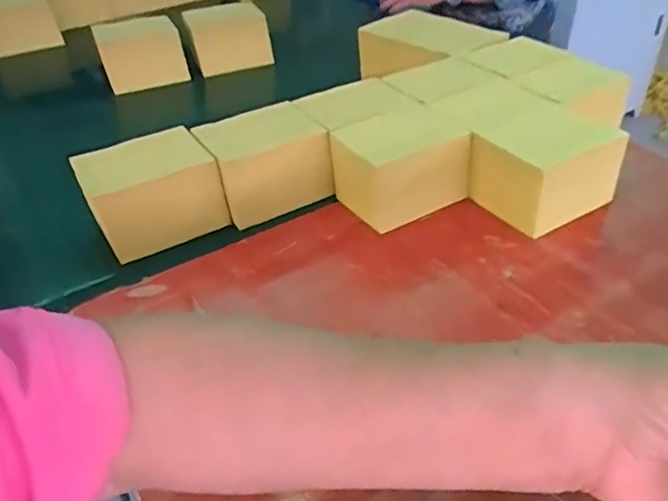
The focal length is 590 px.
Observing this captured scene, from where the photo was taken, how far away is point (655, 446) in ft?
0.680

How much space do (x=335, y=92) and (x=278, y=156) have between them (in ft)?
0.638

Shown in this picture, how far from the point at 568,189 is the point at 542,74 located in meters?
0.282

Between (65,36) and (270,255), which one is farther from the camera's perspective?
(65,36)

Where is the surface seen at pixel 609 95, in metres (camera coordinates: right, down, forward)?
(0.413, -0.232, 0.878)

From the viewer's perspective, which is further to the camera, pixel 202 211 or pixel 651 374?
pixel 202 211

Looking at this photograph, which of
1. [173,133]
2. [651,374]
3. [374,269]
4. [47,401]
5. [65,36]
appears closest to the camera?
[651,374]

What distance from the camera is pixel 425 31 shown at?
42.98 inches

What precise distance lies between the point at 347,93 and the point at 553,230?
36.7 centimetres

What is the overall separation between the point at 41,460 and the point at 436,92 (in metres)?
0.771

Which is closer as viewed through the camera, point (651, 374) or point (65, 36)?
point (651, 374)

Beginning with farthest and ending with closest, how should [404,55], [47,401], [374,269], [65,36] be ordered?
1. [65,36]
2. [404,55]
3. [374,269]
4. [47,401]

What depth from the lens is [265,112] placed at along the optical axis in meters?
0.868

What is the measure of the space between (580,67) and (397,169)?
46.0 cm

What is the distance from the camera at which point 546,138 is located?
2.789ft

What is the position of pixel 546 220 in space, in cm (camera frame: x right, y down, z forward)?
(28.1, -4.0, 77.5)

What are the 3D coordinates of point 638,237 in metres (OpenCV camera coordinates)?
(0.398, -0.017, 0.767)

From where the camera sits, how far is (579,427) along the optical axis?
0.215m

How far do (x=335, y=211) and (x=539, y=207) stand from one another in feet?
0.923

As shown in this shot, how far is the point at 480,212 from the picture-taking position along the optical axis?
803 mm

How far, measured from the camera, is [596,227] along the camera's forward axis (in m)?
0.822

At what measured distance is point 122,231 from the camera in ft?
2.673

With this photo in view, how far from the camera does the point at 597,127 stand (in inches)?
34.01
